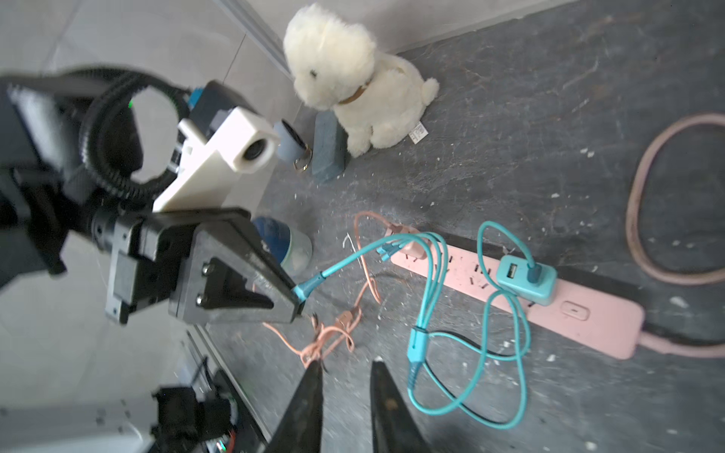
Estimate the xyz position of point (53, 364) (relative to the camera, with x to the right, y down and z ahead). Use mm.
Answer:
(-616, 268, 527)

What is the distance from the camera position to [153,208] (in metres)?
0.162

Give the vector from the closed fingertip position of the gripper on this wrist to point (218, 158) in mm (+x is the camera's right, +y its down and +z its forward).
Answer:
(-80, -89, 58)

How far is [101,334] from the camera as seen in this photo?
573 mm

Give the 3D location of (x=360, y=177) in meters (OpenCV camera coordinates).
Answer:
(0.021, -0.086, 0.474)

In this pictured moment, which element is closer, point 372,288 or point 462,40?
point 372,288

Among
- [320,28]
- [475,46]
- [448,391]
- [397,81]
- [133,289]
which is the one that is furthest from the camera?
[475,46]

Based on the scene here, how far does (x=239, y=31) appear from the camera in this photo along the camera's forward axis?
0.655 metres

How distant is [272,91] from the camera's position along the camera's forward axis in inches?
29.19

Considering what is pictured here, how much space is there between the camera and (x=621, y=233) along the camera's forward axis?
0.781 feet

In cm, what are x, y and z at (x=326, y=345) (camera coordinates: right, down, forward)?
(-3.6, 17.6, 40.4)

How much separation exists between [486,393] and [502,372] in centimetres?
2.6

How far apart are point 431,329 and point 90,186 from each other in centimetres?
34.2

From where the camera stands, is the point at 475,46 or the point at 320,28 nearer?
the point at 320,28

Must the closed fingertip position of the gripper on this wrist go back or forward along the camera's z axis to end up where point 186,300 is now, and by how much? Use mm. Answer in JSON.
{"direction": "forward", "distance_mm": 66}

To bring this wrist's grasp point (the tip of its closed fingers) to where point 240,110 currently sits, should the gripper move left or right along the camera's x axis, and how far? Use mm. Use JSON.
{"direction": "left", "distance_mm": 63}

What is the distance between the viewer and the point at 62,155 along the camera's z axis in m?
0.156

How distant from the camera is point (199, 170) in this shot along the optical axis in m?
0.153

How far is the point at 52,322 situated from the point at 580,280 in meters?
0.881

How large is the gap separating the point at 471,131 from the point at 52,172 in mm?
429

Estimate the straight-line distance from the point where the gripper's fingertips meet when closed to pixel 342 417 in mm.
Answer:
320

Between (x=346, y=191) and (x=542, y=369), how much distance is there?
36.5cm

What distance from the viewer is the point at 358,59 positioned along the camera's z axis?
296 mm

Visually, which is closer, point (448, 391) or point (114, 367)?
point (448, 391)

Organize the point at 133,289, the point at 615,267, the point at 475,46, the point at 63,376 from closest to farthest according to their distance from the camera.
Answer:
the point at 133,289, the point at 615,267, the point at 475,46, the point at 63,376

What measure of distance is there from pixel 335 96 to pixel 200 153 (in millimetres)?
250

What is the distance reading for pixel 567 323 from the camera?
22.1 cm
